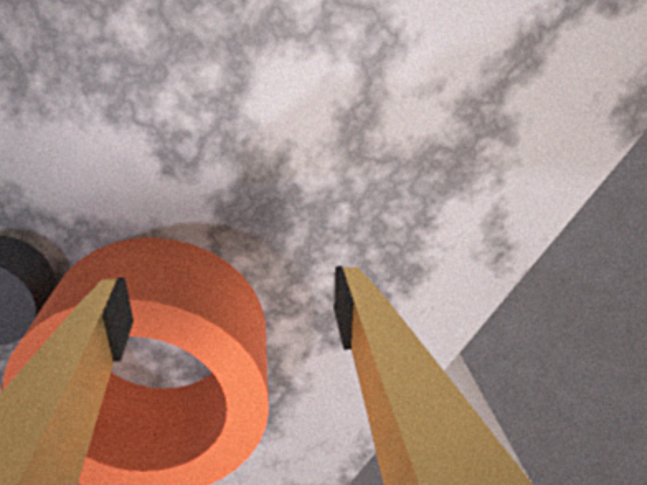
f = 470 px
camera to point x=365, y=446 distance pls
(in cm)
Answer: 29.9 cm
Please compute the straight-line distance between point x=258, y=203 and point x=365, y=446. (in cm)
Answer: 16.8 cm
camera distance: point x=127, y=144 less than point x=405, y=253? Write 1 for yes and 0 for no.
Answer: 1
